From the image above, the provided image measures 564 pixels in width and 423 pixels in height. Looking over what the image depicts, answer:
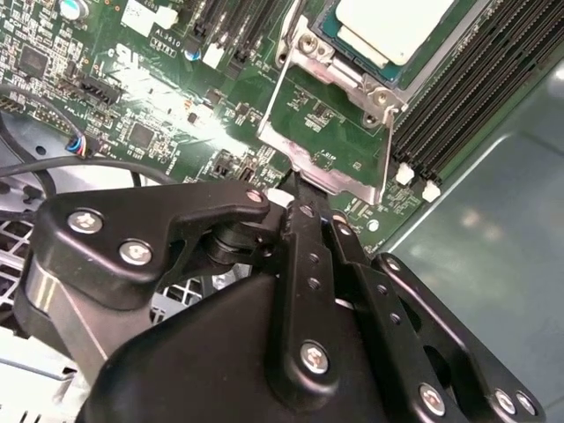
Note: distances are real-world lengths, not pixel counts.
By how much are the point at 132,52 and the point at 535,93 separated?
206mm

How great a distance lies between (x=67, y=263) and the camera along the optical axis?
0.212 ft

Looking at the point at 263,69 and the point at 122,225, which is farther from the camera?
the point at 263,69

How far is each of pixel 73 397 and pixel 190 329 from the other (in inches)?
6.21

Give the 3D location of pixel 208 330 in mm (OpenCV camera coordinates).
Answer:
(-13, 23, 65)

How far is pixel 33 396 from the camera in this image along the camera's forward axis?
0.17 meters

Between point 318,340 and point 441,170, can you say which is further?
point 441,170

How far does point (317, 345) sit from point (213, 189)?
0.193ft

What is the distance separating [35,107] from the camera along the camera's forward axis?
0.18m

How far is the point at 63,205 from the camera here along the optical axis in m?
0.07

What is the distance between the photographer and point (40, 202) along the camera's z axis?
8.83 inches

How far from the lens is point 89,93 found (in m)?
0.17

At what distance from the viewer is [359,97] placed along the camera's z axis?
0.18 m

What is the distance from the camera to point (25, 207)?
0.705 ft

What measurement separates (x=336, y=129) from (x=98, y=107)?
126 millimetres

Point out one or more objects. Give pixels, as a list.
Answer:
- cpu cover [344,181]

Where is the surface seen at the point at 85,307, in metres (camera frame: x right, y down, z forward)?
(-0.037, 0.018, 0.065)

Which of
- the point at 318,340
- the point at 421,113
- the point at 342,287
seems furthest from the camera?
the point at 421,113
